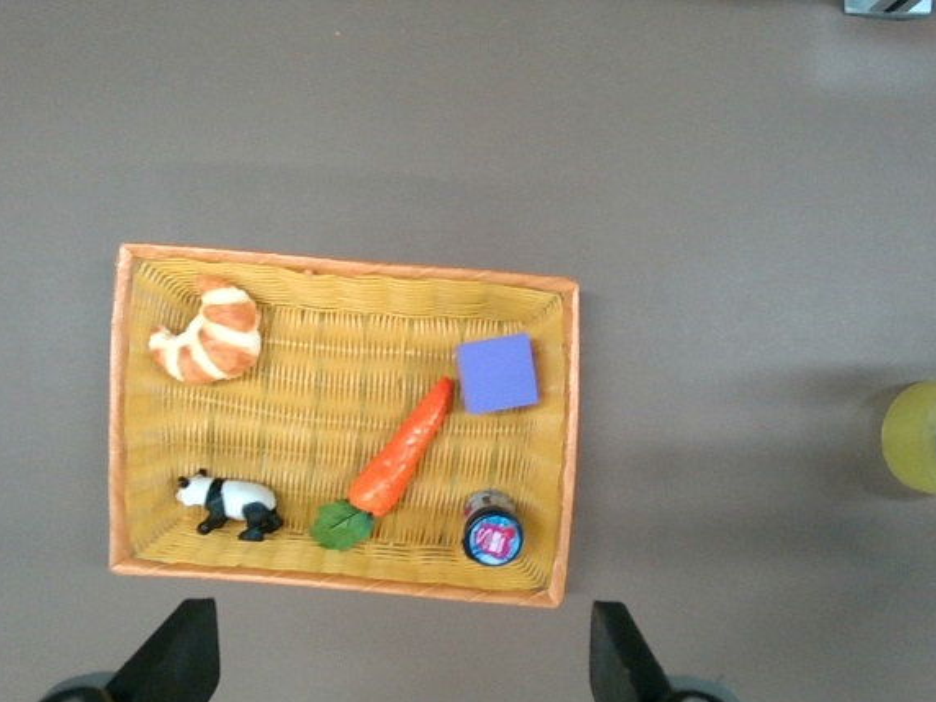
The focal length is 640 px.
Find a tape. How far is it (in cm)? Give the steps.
Pixel: (927, 441)
Endpoints: (921, 382), (921, 491)
Size in pixels = 491 - 382 = 109 px
Actual size ≈ 10.2 cm
Distance = focal length * actual size / size in pixels = 640 * 10.2 / 109 = 59.9 cm
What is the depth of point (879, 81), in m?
0.599
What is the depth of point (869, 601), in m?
0.616
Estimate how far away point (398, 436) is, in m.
0.570
